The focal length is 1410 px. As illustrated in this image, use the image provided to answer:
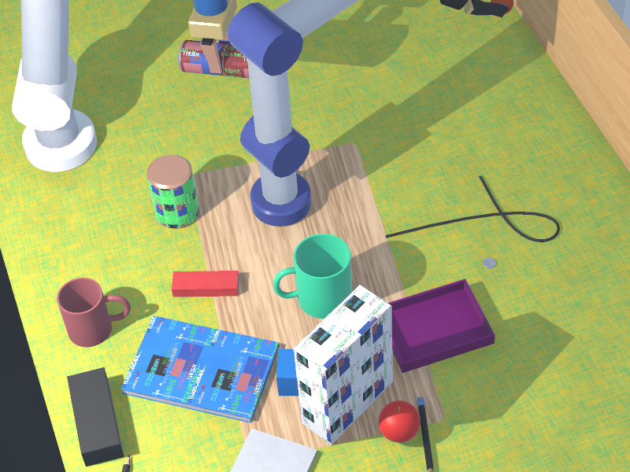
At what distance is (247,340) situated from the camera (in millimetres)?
2192

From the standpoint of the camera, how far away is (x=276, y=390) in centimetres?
214.6

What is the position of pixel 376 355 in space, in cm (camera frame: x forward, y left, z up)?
(204.0, -8.9, -17.3)

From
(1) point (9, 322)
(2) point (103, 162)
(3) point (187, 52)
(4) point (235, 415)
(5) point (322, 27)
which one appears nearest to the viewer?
(4) point (235, 415)

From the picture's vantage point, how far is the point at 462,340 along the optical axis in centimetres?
218.2

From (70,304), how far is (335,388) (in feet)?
1.60

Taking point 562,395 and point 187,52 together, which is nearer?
point 562,395

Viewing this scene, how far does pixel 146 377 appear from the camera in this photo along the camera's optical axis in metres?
2.16

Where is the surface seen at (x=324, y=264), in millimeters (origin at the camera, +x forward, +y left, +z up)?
(2256, -14, -46)

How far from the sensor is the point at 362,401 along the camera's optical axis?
82.22 inches

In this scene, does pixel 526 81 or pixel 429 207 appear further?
pixel 526 81

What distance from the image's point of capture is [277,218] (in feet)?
7.63

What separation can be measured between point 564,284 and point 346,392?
439mm

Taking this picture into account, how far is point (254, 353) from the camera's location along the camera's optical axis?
7.137ft

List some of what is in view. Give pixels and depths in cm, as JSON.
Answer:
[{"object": "box", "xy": [345, 363], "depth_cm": 196.7}]

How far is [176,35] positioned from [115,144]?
287 millimetres

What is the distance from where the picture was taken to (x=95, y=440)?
206.3cm

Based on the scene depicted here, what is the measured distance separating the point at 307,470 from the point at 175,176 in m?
0.54
